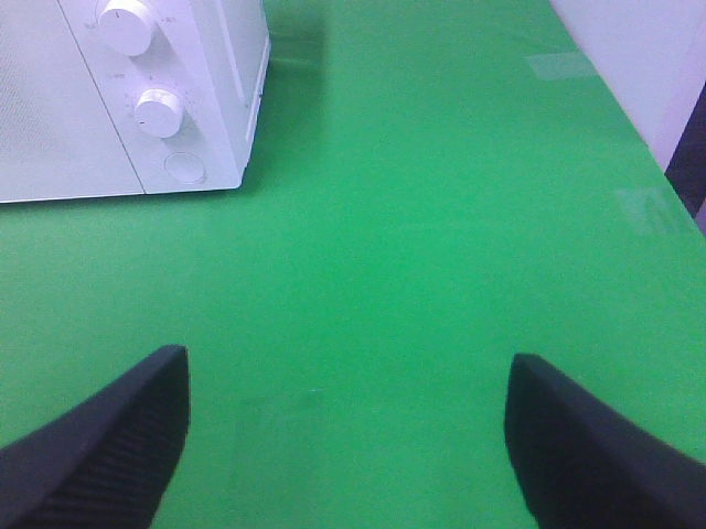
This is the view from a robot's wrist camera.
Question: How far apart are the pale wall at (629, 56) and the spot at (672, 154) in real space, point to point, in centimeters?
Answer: 11.6

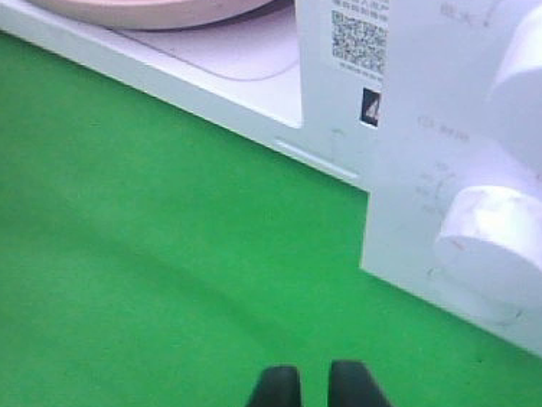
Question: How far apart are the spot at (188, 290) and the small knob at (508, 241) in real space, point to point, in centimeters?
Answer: 16.3

